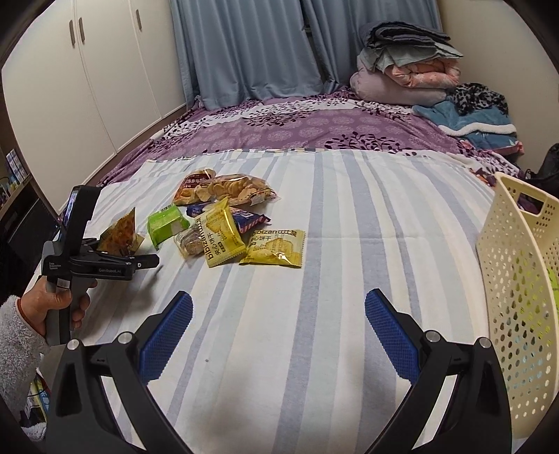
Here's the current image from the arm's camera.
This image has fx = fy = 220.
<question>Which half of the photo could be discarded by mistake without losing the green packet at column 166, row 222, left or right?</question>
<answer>right</answer>
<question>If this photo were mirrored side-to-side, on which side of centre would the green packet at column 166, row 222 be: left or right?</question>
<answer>right</answer>
